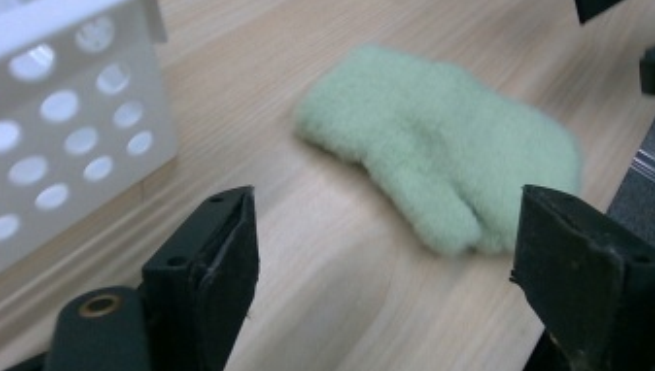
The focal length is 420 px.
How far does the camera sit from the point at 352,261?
155 millimetres

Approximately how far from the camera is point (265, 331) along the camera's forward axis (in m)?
0.139

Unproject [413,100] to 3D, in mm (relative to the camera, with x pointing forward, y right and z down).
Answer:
(167, 34, -34)

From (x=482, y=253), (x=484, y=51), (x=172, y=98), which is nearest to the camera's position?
(x=482, y=253)

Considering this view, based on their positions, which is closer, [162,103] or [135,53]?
[135,53]

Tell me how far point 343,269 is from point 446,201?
0.146ft

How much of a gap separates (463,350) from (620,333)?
86 millimetres

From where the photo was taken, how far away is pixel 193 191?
0.534 ft

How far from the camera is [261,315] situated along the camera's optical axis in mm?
141

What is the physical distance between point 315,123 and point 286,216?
0.040 meters

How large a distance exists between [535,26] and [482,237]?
0.163 meters

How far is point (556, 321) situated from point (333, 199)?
10.1cm

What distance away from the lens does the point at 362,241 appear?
0.522 feet

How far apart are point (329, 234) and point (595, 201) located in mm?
121

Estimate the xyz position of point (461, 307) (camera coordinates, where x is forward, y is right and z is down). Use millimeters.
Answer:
(149, 48, 44)

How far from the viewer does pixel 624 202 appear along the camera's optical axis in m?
0.953

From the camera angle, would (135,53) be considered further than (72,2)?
Yes

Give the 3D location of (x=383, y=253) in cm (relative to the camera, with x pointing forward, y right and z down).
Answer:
(15.7, 2.1, 2.5)

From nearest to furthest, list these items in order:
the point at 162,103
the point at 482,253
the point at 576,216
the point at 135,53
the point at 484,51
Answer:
the point at 576,216, the point at 135,53, the point at 162,103, the point at 482,253, the point at 484,51

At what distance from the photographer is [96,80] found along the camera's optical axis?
11.5 cm

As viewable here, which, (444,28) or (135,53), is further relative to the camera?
(444,28)

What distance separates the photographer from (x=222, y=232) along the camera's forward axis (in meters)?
0.081

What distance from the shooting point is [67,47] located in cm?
10.1
